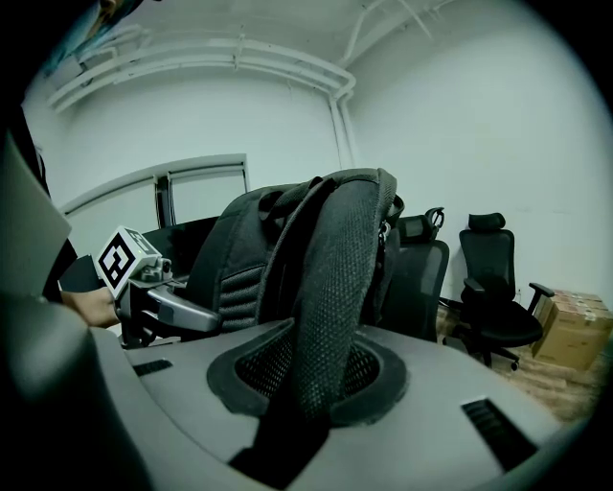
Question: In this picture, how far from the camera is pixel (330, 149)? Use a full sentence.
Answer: The image puts pixel (330, 149) at a depth of 1.66 m.

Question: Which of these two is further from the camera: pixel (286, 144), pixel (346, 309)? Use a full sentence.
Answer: Of pixel (286, 144) and pixel (346, 309), the one sitting further away is pixel (286, 144).

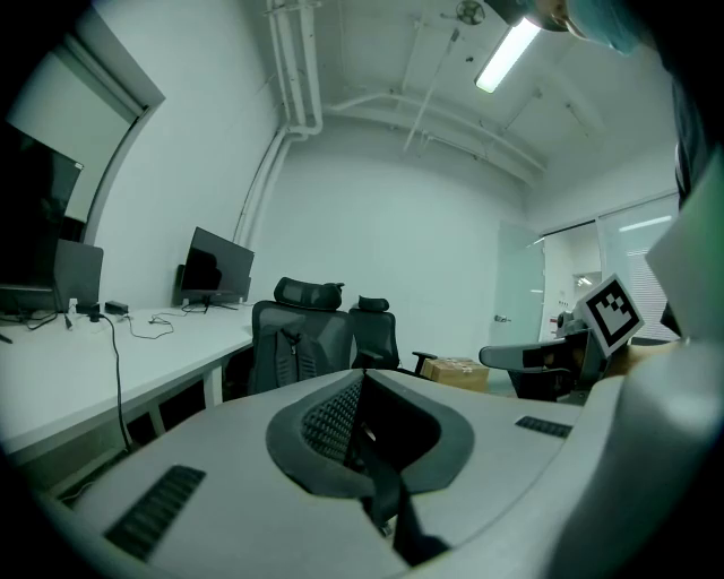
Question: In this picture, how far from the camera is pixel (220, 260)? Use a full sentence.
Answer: The image puts pixel (220, 260) at a depth of 0.98 m.

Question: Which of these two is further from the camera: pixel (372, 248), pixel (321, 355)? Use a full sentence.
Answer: Of pixel (372, 248) and pixel (321, 355), the one sitting further away is pixel (372, 248).

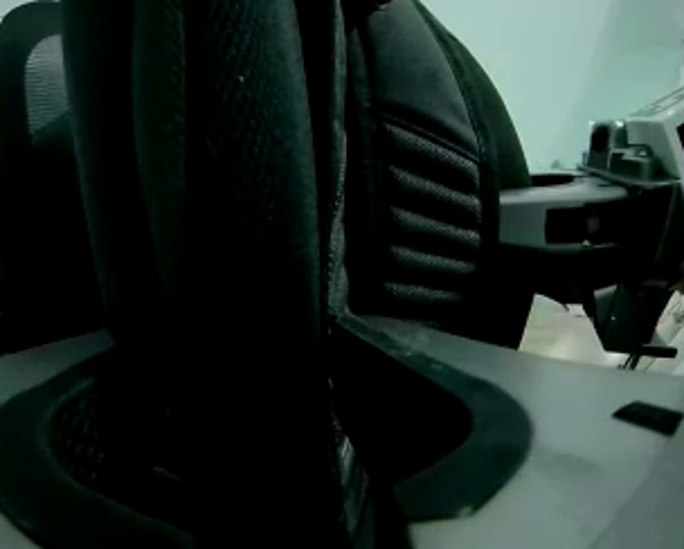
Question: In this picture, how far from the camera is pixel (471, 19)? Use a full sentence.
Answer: The image puts pixel (471, 19) at a depth of 1.39 m.

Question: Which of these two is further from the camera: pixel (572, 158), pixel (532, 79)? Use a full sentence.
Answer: Of pixel (572, 158) and pixel (532, 79), the one sitting further away is pixel (572, 158).

